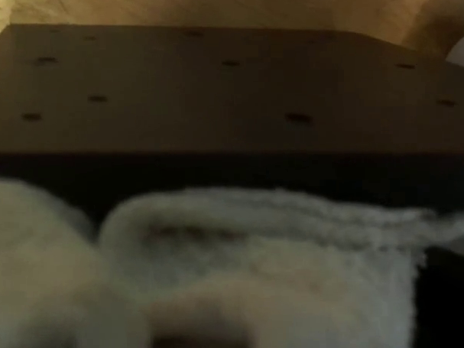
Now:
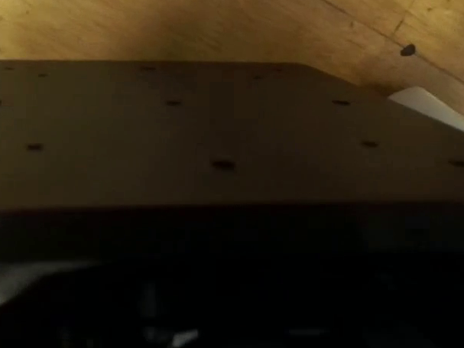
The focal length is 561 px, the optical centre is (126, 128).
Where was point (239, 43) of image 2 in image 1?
out of view
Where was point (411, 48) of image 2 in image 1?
out of view
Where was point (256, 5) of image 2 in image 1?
out of view
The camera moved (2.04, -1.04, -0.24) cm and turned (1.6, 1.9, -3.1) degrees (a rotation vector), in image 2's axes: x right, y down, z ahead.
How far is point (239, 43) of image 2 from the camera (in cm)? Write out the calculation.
In image 1: out of view, so can't triangulate
Depth ~ 22.3 cm
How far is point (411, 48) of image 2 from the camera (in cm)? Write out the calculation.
In image 1: out of view, so can't triangulate
Depth ~ 23.2 cm
